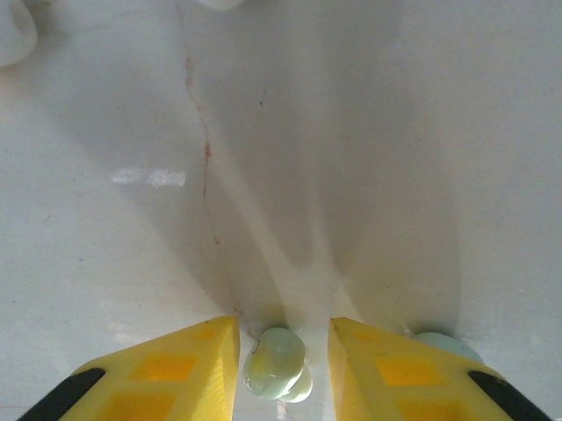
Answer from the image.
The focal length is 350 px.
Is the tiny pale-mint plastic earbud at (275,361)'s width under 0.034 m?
yes
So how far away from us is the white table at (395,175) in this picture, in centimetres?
around 6.9 cm
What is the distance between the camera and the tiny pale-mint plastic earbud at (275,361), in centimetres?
around 8.6 cm
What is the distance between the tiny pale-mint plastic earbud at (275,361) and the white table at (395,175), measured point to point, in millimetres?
around 53 mm
